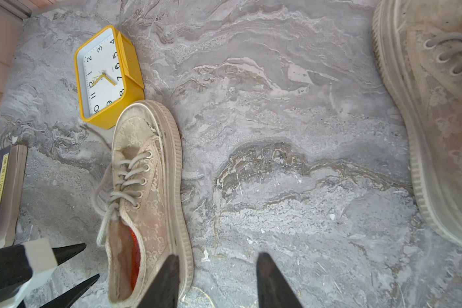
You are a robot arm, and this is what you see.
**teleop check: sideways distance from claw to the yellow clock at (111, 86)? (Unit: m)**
Maybe 0.181 m left.

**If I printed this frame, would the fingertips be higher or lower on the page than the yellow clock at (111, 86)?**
The fingertips are lower in the frame.

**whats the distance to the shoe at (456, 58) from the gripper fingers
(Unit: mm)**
approx 244 mm

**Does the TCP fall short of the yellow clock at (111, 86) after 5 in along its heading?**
Yes.

